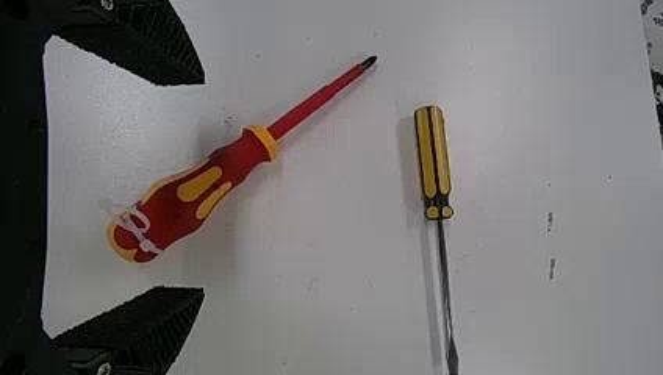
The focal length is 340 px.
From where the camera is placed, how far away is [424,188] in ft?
0.755

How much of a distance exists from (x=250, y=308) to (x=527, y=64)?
0.288m

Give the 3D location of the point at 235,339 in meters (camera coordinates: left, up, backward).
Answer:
(0.056, -0.090, -0.196)

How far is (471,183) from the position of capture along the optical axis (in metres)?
0.252

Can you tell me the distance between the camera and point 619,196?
0.943 ft

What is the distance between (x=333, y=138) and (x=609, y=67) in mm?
274

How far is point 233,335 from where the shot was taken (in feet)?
0.645

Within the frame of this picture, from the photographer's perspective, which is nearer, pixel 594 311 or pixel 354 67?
pixel 354 67

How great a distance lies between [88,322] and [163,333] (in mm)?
26

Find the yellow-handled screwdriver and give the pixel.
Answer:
(433, 160)

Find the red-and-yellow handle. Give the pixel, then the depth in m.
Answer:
(188,194), 0.174 m

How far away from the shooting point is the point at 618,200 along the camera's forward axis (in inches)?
11.27

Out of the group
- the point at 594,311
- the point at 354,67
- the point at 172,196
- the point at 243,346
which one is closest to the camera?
the point at 172,196

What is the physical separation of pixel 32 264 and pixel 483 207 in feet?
0.829

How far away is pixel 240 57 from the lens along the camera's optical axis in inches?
8.74

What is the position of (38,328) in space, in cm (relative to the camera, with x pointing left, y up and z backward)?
(7.5, -3.7, -8.6)

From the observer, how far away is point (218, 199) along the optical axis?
18.7 cm

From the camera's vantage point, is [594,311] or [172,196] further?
[594,311]

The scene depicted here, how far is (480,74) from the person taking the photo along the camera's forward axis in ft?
0.884
